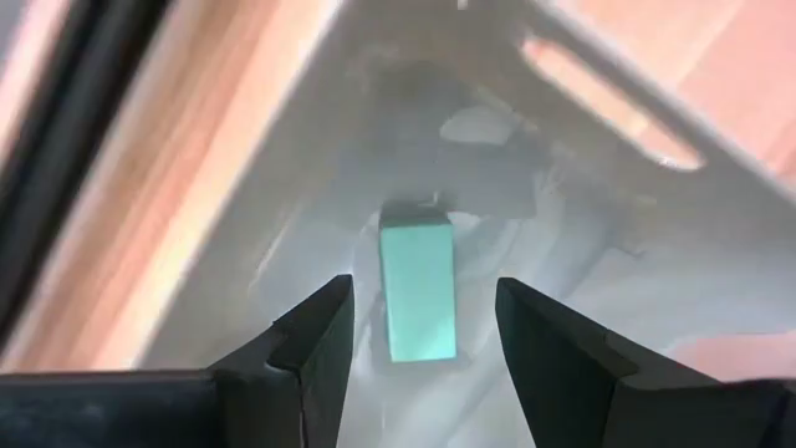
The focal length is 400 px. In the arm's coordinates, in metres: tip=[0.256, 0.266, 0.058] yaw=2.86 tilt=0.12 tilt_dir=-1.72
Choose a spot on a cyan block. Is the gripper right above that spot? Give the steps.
Cyan block: at (417, 299)
Spot straight below the gripper: (428, 244)
Gap right in the picture ~ -0.004 m
Gap up in the picture ~ -0.024 m
Picture right, in the arm's axes = (cos(yaw), sin(yaw)) = (cos(2.86), sin(2.86)) = (-0.961, 0.278)
Picture up, in the arm's axes = (-sin(yaw), cos(yaw)) = (-0.278, -0.961)
Move = gap right * picture right + gap up * picture up = -0.004 * (-0.961, 0.278) + (-0.024) * (-0.278, -0.961) = (0.011, 0.022) m
Target = tip + move = (0.256, 0.266) + (0.011, 0.022) = (0.267, 0.288) m
Distance to move = sqrt(0.011**2 + 0.022**2) = 0.025 m
Lined up (within 0.02 m)? 0.025 >= 0.02, so no
